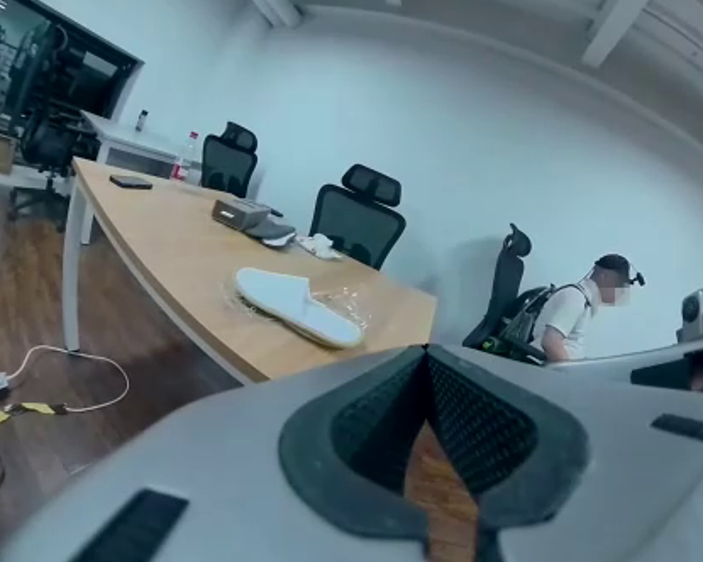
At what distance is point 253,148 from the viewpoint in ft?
6.29

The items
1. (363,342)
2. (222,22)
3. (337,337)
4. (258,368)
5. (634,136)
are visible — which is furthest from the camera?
(222,22)

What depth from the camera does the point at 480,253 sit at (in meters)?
1.62

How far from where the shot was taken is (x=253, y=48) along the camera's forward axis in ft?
6.75

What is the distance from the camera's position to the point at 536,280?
1.51m

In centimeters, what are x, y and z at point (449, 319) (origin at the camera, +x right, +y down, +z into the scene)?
(69.0, 29.5, 177.7)

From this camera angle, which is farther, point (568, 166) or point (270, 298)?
point (568, 166)

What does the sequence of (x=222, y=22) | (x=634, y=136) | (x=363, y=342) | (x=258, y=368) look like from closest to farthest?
(x=258, y=368) → (x=363, y=342) → (x=634, y=136) → (x=222, y=22)

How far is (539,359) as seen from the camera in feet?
3.31

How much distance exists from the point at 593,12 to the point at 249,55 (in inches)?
127.55

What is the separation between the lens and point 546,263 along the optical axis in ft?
4.79

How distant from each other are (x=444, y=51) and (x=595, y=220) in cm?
181.0

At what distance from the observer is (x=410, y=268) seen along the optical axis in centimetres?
182.0

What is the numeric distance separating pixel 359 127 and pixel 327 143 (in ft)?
0.98

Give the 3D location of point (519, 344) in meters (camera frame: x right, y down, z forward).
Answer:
(0.824, 0.364, 1.139)

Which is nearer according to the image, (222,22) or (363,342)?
(363,342)

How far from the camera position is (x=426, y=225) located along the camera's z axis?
173.2 centimetres

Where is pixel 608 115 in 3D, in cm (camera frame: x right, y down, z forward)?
(188.8, -117.5, 102.2)

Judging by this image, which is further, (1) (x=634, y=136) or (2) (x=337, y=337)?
(1) (x=634, y=136)

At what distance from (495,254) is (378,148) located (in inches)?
46.90

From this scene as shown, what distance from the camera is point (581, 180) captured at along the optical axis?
1.24 m

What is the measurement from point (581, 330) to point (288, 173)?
2.36 meters

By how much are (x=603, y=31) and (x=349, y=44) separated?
6.858 feet
